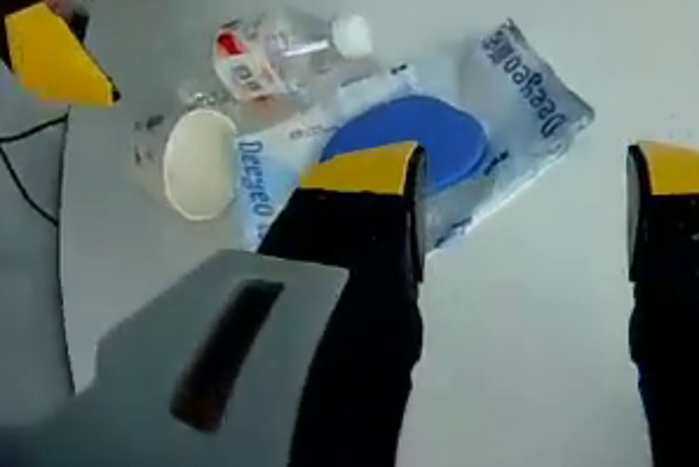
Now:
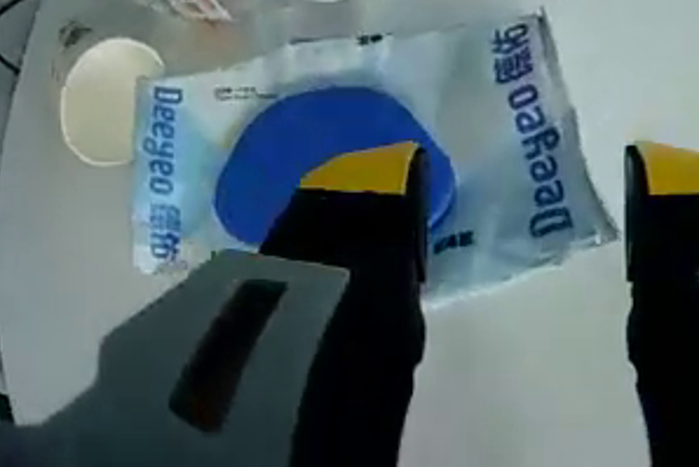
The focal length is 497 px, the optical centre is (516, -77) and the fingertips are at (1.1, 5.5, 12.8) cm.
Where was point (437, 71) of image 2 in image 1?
[451, 73]
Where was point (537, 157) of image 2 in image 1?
[531, 94]
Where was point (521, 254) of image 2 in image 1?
[541, 150]
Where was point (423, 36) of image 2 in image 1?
[435, 57]
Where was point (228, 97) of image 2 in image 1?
[300, 136]
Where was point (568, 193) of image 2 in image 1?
[559, 104]
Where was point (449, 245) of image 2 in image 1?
[495, 164]
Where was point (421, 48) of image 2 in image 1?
[436, 64]
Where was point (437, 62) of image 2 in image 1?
[449, 68]
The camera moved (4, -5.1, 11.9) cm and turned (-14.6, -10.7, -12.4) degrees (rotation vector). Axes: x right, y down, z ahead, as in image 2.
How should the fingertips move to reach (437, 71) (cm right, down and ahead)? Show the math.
Same point in image 1: (451, 73)
Lens distortion: small
Corrected for the turn = (451, 73) rotated by (14.6, 10.7, 12.4) degrees = (529, -65)
Parallax in y = -65 - 71 = -136 px
Pixels from centre = -65 - (-77) = 12 px
Depth = (focal length × move down - pixels from centre × move ahead) / parallax = (497 × (-5.1) - 12 × 11.9) / (-136) = (-2534.7 - 142.8) / (-136) = -2677.5 / (-136) = 19.7 cm
Right of the camera ≈ -3.3 cm
Down from the camera ≈ 6.1 cm
Offset = (right, down, depth) - fingertips = (-3.3, 6.1, 19.7) - (1.1, 5.5, 12.8) = (-4.4, 0.6, 6.9) cm
Between the fingers? no
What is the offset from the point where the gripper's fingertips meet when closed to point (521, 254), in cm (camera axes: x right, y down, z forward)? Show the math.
Same point in image 1: (541, 150)
Lens distortion: too large to triangulate
Depth ≈ 13.9 cm
Right of the camera ≈ 0.2 cm
Down from the camera ≈ 11.1 cm
Offset = (right, down, depth) - fingertips = (0.2, 11.1, 13.9) - (1.1, 5.5, 12.8) = (-0.9, 5.6, 1.1) cm
Between the fingers? no
